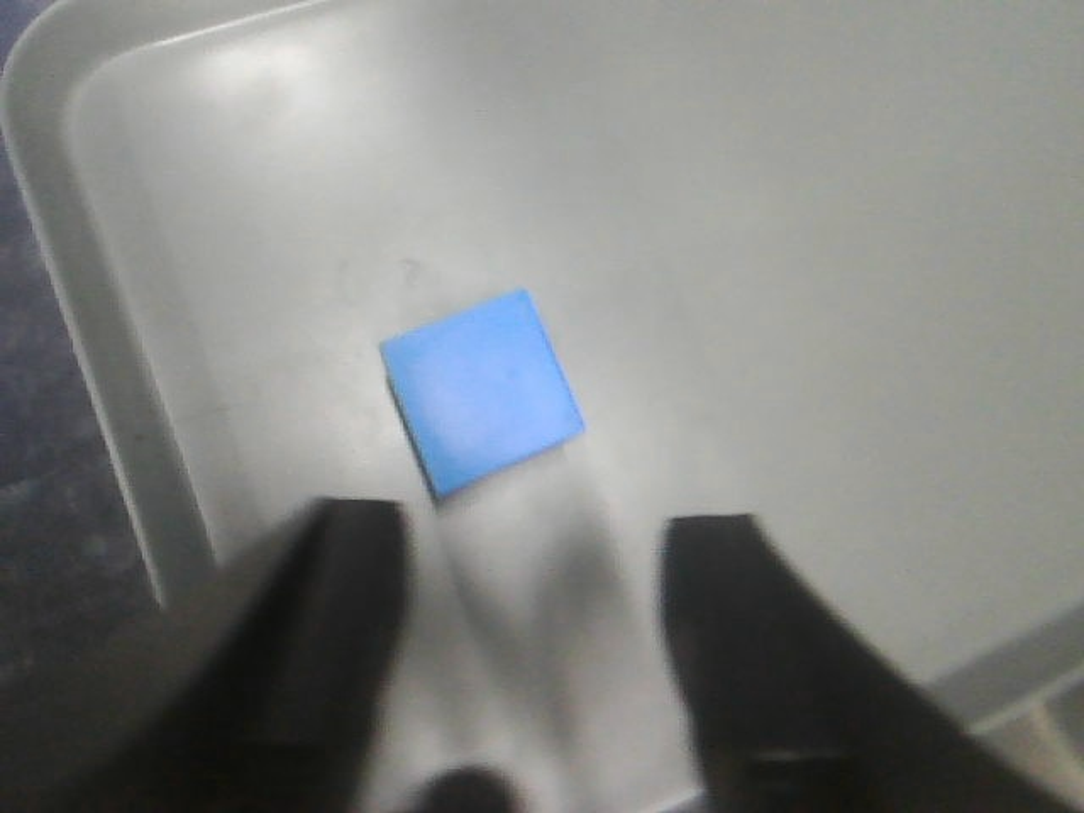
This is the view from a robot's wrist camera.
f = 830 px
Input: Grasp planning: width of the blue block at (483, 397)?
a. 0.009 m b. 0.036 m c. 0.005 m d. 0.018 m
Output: b
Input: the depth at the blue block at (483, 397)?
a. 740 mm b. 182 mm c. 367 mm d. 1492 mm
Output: b
